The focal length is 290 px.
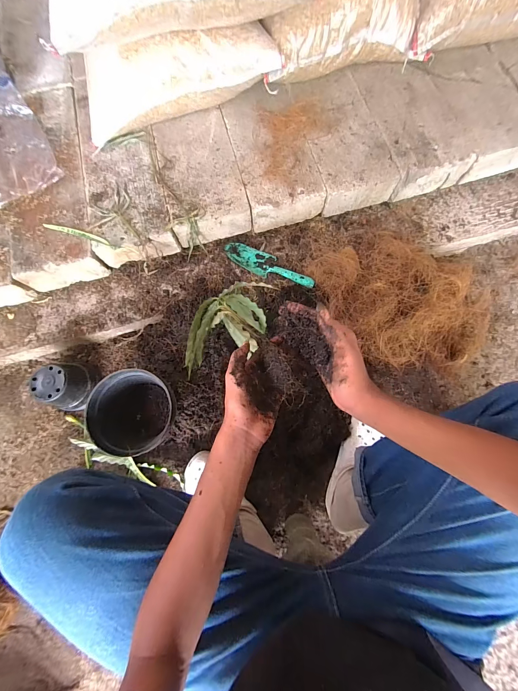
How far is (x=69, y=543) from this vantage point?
1.124 ft

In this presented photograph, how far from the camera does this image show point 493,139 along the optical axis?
0.72 metres

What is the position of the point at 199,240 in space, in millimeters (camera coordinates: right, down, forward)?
(-163, -291, 778)

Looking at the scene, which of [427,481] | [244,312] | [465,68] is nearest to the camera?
[427,481]

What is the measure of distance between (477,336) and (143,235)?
870mm

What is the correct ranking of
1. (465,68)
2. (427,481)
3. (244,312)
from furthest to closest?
(465,68) → (244,312) → (427,481)

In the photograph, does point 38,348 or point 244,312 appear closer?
point 244,312

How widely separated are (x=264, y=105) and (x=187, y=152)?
0.840 ft

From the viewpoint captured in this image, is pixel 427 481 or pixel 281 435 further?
pixel 281 435

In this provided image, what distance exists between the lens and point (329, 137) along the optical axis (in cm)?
75.1

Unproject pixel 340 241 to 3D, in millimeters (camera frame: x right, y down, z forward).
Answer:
(229, -294, 789)

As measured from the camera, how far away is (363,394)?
1.130ft

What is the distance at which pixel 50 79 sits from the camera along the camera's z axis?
858mm

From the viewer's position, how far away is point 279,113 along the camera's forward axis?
29.57 inches

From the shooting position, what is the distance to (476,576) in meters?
0.38

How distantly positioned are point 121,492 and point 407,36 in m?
1.20

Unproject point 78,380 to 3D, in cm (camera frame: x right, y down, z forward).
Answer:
(-45.1, 8.4, 73.4)

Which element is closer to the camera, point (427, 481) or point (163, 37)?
point (427, 481)

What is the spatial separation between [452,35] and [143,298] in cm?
108.8

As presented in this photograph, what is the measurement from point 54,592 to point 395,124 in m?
1.14

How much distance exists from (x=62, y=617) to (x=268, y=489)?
0.45 meters

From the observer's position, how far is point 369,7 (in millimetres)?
644

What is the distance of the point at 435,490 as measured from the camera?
414 mm
